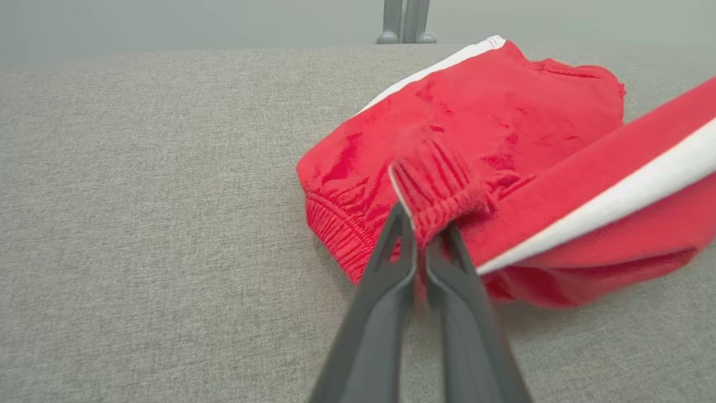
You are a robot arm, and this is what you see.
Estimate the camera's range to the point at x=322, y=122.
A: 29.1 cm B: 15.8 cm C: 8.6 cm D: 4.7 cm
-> A
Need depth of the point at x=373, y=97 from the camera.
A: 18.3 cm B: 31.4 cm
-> B
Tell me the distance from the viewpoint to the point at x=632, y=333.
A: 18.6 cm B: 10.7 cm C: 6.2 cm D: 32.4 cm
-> A
